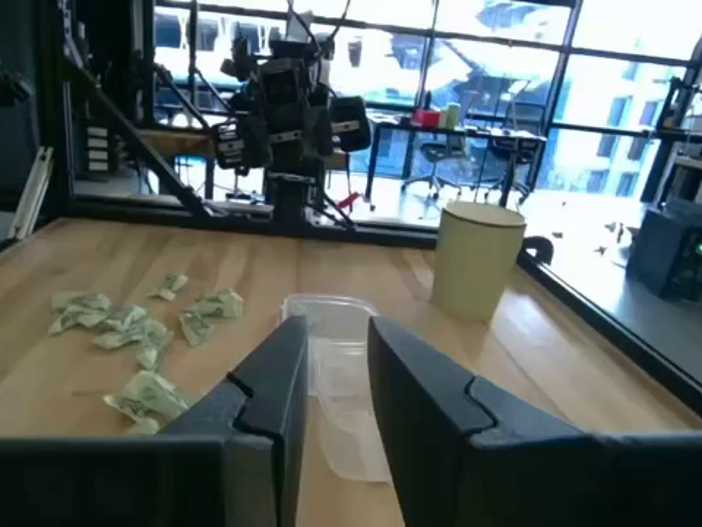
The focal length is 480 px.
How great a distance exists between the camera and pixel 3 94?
775mm

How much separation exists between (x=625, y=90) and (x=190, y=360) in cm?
517.3

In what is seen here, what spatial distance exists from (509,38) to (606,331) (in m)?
4.476

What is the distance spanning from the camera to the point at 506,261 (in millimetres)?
560

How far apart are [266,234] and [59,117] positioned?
0.348 meters

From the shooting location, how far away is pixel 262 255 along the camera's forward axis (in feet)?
2.196

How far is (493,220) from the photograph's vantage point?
549 millimetres

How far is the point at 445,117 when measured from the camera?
4174mm

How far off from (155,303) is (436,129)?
3.918 metres

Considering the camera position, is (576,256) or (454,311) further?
(576,256)

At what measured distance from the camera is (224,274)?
1.913 ft

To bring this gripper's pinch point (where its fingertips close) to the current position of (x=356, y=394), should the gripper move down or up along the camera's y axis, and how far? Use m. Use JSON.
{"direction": "down", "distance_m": 0.088}

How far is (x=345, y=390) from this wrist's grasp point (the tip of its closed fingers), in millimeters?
295

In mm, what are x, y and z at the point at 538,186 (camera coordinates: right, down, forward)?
(1795, -743, 4800)

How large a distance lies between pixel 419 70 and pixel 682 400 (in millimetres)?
4373

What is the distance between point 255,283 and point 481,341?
10.44 inches

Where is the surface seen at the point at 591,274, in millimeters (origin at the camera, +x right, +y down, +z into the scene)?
(1684, 76, 3545)

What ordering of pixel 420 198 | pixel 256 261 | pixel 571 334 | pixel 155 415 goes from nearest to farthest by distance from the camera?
pixel 155 415 < pixel 571 334 < pixel 256 261 < pixel 420 198

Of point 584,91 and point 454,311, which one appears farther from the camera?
point 584,91

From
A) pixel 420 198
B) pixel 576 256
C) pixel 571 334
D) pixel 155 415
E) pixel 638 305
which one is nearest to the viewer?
pixel 155 415

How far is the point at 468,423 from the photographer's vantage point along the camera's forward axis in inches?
2.56

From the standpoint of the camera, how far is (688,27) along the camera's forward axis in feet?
14.378

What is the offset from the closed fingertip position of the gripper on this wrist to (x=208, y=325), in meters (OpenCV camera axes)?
(-0.140, 0.043, 0.350)

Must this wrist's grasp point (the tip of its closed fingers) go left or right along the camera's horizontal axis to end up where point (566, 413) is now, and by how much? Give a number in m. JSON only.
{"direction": "right", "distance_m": 0.179}

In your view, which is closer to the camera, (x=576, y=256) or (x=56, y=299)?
(x=56, y=299)

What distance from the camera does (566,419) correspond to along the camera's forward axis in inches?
16.06

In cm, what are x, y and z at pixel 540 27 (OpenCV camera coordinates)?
(166.1, -209.0, 437.0)
